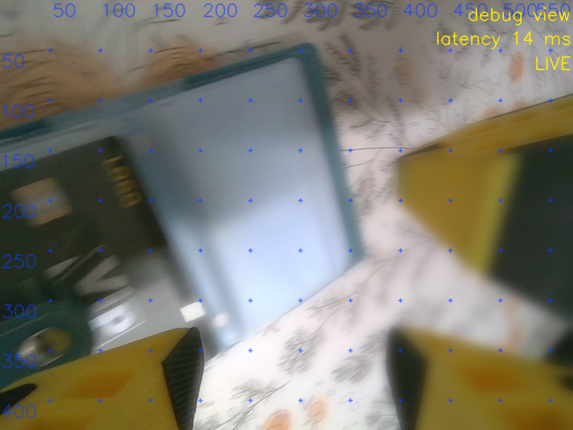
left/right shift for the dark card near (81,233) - Left 6 centimeters.
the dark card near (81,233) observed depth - 10 centimeters.
